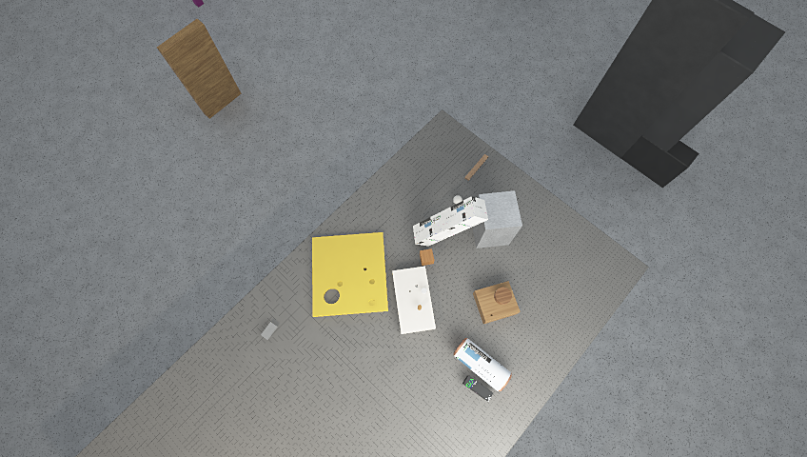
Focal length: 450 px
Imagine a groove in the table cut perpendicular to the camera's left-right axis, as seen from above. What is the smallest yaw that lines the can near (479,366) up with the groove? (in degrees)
~51°.
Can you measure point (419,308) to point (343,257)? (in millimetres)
~241 mm.
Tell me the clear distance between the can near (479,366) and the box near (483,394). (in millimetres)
~9 mm.
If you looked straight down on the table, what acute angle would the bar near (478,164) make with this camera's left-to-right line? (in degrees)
~51°.
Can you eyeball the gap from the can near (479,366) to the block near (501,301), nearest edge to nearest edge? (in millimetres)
~57 mm.
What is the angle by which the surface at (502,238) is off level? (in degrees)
~90°.
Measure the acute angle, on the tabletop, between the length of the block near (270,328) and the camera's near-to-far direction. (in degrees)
~34°.
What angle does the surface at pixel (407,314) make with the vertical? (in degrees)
~90°.
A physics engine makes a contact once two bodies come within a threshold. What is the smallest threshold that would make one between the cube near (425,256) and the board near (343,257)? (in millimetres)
~91 mm.
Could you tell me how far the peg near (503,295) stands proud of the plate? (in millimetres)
~17 mm.
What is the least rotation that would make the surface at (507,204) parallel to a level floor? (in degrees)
~0°.
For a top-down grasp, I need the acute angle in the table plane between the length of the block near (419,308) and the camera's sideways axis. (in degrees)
~82°.
